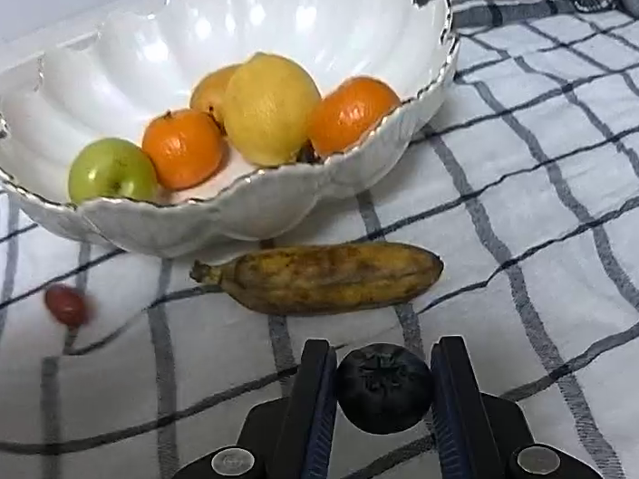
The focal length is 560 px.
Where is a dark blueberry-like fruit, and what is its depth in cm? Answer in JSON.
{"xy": [383, 388], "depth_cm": 11.3}
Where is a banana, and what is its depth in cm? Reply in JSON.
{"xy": [323, 278], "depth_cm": 22.5}
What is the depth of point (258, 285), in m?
0.23
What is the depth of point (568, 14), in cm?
45.8
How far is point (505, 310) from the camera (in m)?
0.23
